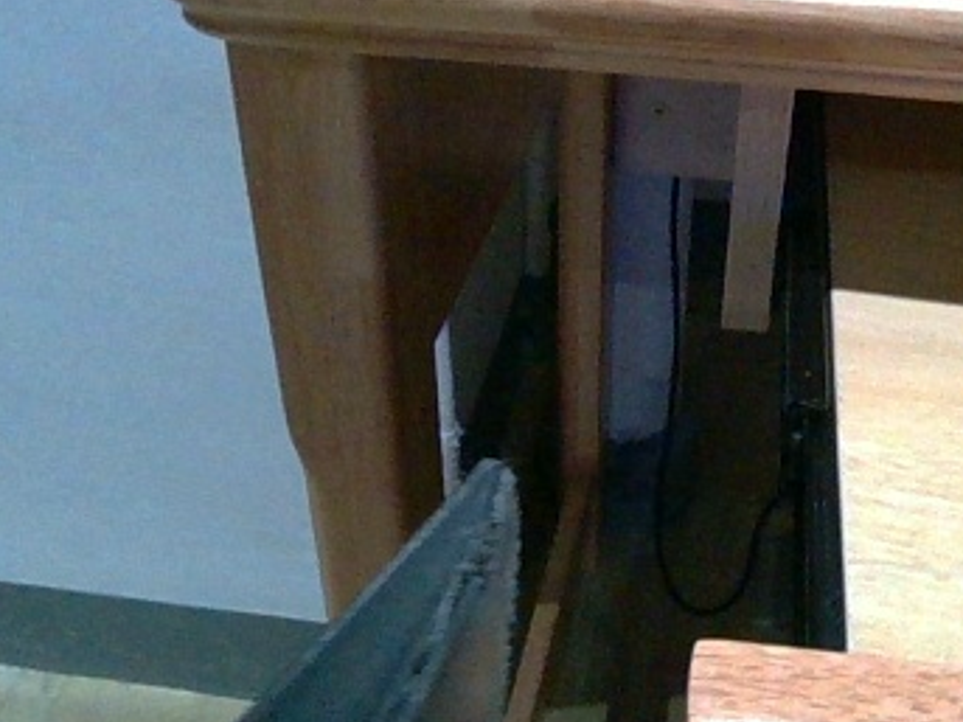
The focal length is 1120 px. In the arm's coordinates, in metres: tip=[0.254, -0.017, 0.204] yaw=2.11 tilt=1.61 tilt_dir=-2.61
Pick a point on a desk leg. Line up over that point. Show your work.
Desk leg: at (324, 316)
Going straight down, the gripper lands: below the picture
Error right in the picture ~ -0.099 m
Error up in the picture ~ 0.212 m
Picture right, in the arm's axes = (cos(yaw), sin(yaw)) = (cos(2.11), sin(2.11)) = (-0.513, 0.858)
Picture up, in the arm's axes = (-sin(yaw), cos(yaw)) = (-0.858, -0.513)
Move = error right * picture right + error up * picture up = -0.099 * (-0.513, 0.858) + 0.212 * (-0.858, -0.513) = (-0.131, -0.194) m
New position = tip + move = (0.254, -0.017) + (-0.131, -0.194) = (0.123, -0.211) m
Length of the move = sqrt((-0.131)**2 + (-0.194)**2) = 0.234 m
Already lined up (within 0.02 m)? 0.234 >= 0.02, so no
